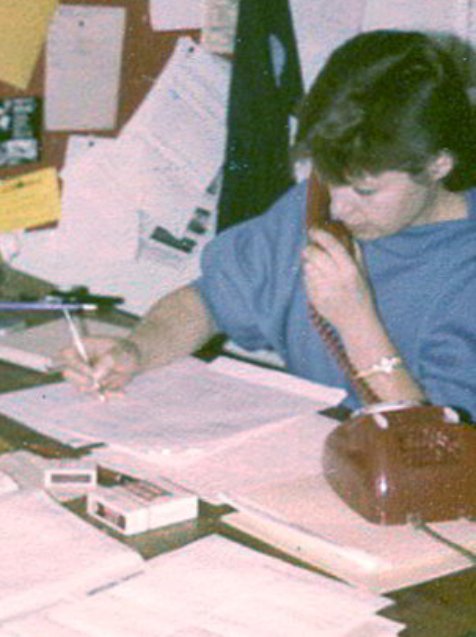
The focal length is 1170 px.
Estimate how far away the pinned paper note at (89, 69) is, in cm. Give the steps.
Edges: (87, 6), (79, 132)
True size: about 23.8 cm
Size in the image = sqrt((87 - 79)^2 + (132 - 6)^2) = 126 px
Distance = focal length * true size / size in the image = 1170 * 23.8 / 126 = 221.0 cm
